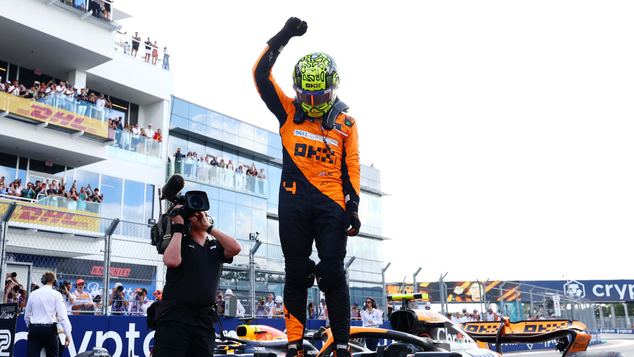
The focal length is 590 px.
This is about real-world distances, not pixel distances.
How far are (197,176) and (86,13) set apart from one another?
8.66 m

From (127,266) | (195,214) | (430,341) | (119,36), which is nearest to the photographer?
(195,214)

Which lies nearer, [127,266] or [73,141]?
[127,266]

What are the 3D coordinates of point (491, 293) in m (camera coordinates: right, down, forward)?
(6.08, 4.00, 20.51)

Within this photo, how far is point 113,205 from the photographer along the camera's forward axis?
87.7 feet

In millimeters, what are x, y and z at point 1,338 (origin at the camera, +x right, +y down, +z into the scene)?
(-4584, 2324, 8499)

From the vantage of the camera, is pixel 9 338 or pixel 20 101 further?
pixel 20 101

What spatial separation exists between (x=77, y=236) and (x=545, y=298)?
1868 cm

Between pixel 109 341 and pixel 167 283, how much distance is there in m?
6.82

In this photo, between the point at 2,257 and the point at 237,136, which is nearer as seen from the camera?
the point at 2,257

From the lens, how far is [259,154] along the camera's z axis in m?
37.1

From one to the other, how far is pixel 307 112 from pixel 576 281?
55.7 meters

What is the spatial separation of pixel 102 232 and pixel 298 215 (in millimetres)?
14370

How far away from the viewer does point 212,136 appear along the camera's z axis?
33.5 metres

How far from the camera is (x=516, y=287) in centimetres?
2221

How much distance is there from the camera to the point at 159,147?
28.6 meters

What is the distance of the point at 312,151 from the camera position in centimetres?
450

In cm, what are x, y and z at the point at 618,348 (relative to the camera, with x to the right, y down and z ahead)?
(1145, 646, 2241)

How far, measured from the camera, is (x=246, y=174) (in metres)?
30.6

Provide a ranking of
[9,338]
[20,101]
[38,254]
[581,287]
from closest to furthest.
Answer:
[9,338] < [38,254] < [20,101] < [581,287]

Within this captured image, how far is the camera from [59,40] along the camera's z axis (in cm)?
2358

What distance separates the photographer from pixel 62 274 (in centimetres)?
1010

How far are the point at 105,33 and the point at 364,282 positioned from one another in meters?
16.2
